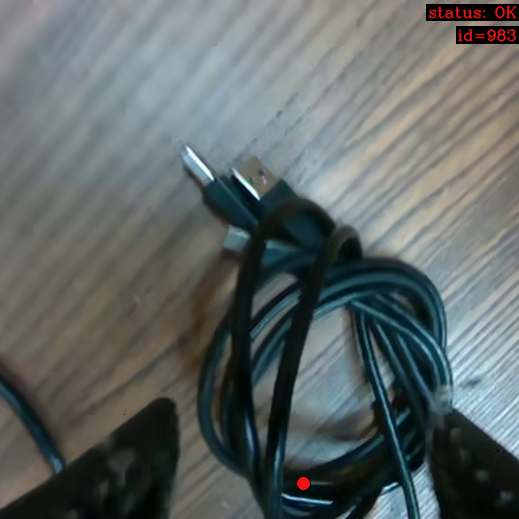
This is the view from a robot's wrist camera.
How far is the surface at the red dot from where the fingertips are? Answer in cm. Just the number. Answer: 10.3
